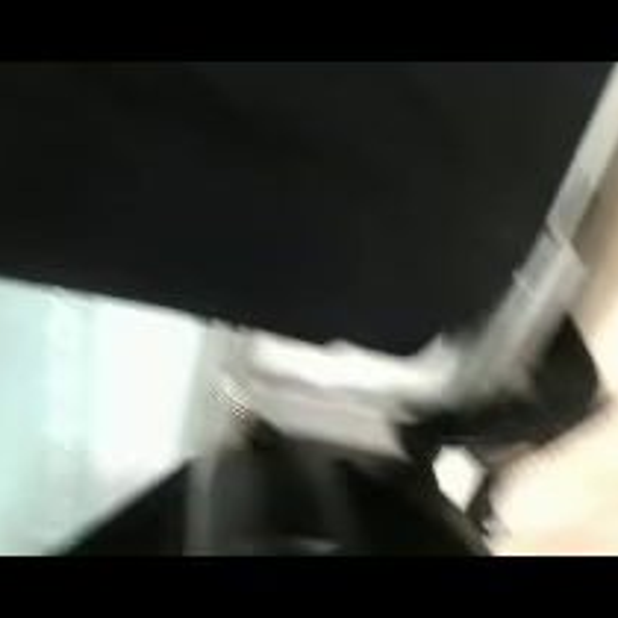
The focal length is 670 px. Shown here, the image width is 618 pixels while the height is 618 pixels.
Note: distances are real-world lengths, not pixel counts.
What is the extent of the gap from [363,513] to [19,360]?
280mm

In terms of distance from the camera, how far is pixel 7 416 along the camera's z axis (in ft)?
1.311

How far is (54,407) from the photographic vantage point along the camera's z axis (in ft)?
1.315

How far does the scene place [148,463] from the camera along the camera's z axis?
1.429ft

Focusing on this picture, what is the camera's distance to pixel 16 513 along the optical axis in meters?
0.447

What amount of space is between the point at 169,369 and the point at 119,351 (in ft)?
0.102

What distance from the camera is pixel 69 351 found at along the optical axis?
380 mm

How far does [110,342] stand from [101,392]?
0.039 m

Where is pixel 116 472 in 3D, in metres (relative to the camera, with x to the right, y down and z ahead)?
(-0.128, 0.109, 0.437)

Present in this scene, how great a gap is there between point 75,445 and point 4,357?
0.078m

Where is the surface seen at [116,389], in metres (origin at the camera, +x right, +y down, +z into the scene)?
(-0.116, 0.049, 0.399)

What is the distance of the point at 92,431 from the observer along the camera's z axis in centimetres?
41.5

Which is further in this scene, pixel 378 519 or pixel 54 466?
pixel 54 466

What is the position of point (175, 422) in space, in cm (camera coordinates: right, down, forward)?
(-8.4, 7.2, 41.8)

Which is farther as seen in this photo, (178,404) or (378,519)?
(178,404)

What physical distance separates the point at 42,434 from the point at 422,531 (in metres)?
0.332

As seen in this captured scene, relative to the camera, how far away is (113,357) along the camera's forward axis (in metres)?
0.386

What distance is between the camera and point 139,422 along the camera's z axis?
16.34 inches

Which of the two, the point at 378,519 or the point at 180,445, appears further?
the point at 180,445

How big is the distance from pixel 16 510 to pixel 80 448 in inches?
3.01

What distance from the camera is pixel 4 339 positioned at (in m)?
0.369
